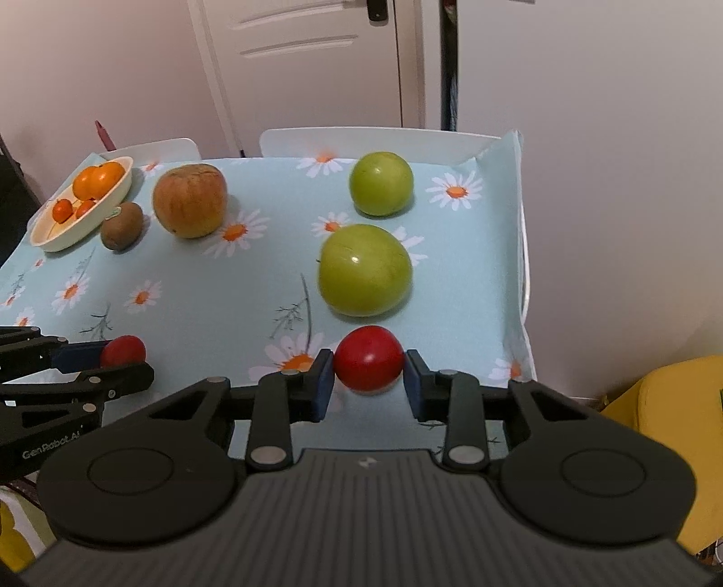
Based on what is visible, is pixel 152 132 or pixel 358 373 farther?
pixel 152 132

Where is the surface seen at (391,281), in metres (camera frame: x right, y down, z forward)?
(0.014, 0.002, 0.185)

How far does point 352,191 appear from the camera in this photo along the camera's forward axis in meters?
0.273

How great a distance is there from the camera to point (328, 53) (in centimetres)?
102.6

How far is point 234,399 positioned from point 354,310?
4.37 inches

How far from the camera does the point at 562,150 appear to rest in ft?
1.095

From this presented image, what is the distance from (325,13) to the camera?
90.8 cm

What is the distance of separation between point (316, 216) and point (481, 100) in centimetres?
23.0

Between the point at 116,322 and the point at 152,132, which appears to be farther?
the point at 152,132

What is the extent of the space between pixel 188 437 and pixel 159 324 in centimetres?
20.6

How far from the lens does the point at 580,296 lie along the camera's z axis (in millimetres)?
495

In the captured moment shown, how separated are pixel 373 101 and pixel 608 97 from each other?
3.343 feet

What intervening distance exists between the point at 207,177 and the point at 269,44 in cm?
115.3

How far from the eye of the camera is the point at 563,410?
70 mm

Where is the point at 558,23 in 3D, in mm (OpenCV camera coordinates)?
(199, -261, 227)

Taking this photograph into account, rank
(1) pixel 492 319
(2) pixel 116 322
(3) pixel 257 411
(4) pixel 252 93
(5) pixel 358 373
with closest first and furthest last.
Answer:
(3) pixel 257 411, (5) pixel 358 373, (1) pixel 492 319, (2) pixel 116 322, (4) pixel 252 93

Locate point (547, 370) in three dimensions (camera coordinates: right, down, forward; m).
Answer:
(0.429, 0.220, 0.689)

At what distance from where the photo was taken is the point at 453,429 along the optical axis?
67mm

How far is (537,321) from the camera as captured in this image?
0.575m

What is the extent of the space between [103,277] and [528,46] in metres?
0.502

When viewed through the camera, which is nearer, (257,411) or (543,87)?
(257,411)

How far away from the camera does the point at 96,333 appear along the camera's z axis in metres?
0.221

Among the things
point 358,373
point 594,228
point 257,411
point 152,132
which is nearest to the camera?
point 257,411
